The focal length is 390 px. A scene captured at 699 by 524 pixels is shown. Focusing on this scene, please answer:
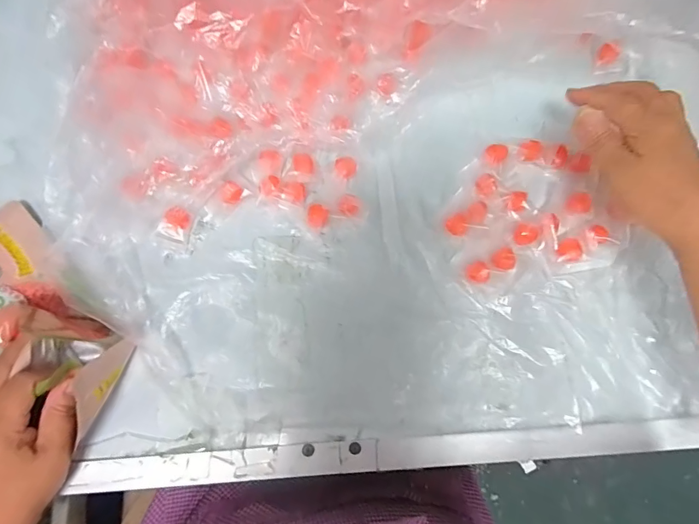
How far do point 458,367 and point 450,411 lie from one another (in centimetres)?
3.7

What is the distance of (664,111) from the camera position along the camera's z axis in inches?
11.29

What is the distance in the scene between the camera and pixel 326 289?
35.2 centimetres

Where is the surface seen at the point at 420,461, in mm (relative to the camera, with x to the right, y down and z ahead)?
(60, 166, 323)

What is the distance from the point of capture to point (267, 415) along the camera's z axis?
33.0 centimetres

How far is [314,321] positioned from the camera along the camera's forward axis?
34.6 cm

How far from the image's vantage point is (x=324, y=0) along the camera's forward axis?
0.35 meters

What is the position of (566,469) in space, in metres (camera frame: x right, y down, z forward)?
(0.530, 0.505, 0.944)

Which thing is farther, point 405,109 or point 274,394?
point 405,109

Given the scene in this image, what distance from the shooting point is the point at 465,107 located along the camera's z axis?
39.1cm

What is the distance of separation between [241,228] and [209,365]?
5.00 inches

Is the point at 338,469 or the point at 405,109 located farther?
the point at 405,109

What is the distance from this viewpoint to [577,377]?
328mm

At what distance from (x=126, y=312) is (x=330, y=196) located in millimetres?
209

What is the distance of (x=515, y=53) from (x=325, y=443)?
410mm

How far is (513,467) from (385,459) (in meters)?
0.80

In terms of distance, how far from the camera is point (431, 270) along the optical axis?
0.35 metres

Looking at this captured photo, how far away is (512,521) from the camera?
916 mm

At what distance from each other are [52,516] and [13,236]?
0.37 m

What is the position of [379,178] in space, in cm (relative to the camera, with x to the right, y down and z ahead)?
(2.9, -8.1, 37.5)

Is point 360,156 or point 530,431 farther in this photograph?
point 360,156
